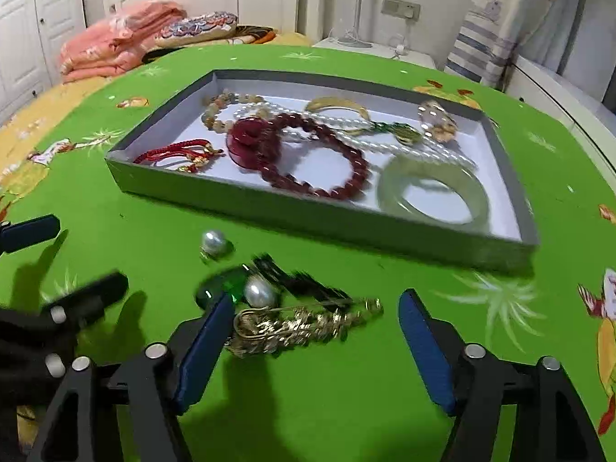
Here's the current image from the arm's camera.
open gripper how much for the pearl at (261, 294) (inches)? 0.6 in
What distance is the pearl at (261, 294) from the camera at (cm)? 12.5 cm
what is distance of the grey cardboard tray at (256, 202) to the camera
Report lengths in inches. 5.9 in
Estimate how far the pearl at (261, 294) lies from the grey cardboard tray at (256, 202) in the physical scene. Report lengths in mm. 51 mm
